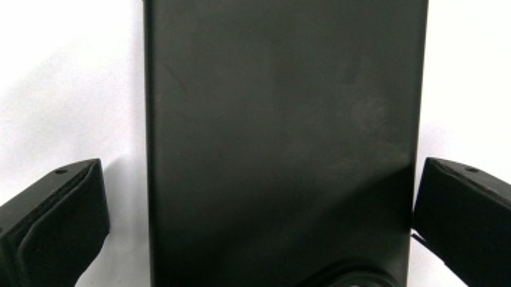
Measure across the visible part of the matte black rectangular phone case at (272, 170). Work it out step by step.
Physical size ≈ 7.0 cm
Edge pixels: (149, 170), (413, 170)
Size in the image = 413 - 149 = 264 px
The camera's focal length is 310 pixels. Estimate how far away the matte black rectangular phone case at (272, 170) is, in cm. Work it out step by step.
Distance = focal length × physical size / size in the image = 310 × 7.0 / 264 = 8.2 cm
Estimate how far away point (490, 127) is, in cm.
10.0
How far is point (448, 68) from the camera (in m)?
0.10
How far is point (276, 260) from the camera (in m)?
0.09
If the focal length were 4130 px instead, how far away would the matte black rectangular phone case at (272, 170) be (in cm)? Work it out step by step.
Distance = focal length × physical size / size in the image = 4130 × 7.0 / 264 = 109.5 cm
